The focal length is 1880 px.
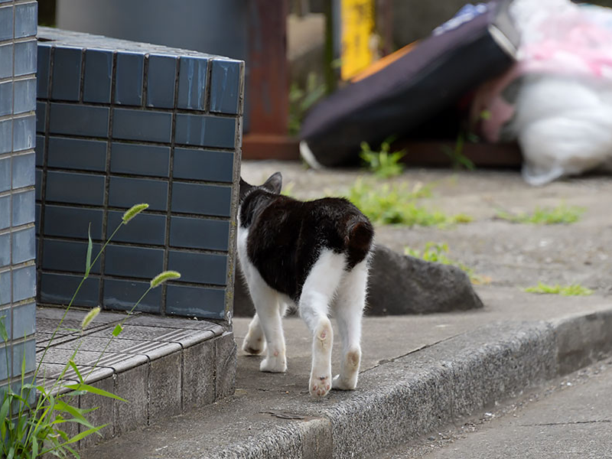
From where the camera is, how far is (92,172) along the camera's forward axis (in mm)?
5447

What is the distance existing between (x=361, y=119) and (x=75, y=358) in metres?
10.8

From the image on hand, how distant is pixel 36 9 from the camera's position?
3958mm

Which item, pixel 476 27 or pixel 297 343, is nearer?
pixel 297 343

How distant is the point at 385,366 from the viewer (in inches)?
237

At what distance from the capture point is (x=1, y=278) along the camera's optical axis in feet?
12.8

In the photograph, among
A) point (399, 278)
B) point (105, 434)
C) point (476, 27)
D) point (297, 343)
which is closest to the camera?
point (105, 434)

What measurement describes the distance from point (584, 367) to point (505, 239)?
3.68 m

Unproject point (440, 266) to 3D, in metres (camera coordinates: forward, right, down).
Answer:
(8.15, 0.58, 0.16)

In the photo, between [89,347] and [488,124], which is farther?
[488,124]

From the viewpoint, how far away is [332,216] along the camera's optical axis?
207 inches

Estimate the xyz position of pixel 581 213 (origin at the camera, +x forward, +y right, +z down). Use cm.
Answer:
(1256, 184, -11)

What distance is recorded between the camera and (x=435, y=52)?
14895 millimetres

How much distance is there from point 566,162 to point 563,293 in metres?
5.82

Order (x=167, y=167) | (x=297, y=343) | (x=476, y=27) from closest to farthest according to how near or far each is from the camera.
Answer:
(x=167, y=167) → (x=297, y=343) → (x=476, y=27)

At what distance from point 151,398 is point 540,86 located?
1057cm

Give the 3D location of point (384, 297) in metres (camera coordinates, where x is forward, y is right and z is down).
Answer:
(8.15, 0.34, 0.30)

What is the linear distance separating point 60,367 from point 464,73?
10.7m

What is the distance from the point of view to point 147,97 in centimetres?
529

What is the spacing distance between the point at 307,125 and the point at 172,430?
11.4 m

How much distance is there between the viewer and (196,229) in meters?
5.30

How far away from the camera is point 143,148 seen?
5.34 metres

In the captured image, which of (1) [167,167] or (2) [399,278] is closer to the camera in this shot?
(1) [167,167]
